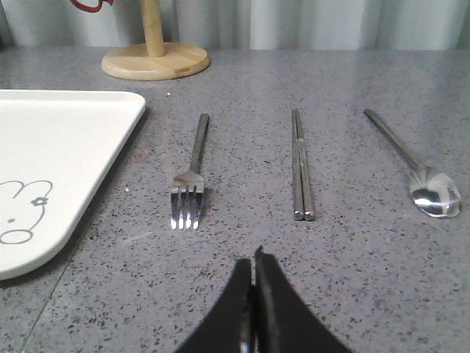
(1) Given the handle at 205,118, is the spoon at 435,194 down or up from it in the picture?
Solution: down
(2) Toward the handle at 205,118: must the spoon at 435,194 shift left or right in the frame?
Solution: left
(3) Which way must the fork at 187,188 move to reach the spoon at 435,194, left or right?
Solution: right
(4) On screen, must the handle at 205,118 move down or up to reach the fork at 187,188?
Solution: down
